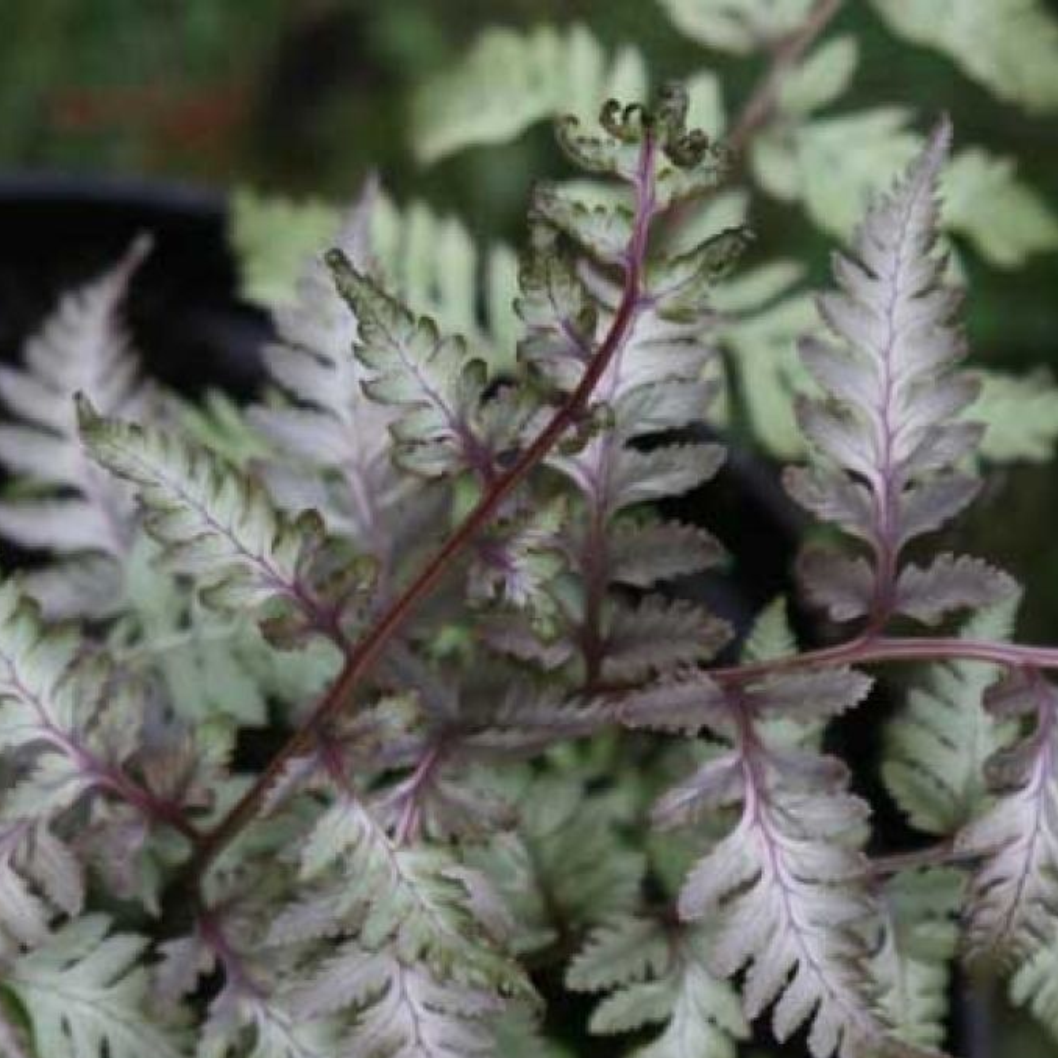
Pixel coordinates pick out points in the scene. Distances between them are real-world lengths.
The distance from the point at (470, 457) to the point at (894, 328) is 62 mm.
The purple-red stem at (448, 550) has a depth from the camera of 445 mm.
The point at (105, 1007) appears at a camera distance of 493 mm.
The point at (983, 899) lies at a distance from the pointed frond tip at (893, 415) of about 69 mm.
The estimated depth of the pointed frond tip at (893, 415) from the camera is 460 mm.
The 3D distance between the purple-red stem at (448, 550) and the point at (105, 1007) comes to 96 mm.
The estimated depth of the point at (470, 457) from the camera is 447 mm.
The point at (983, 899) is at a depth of 450 mm.
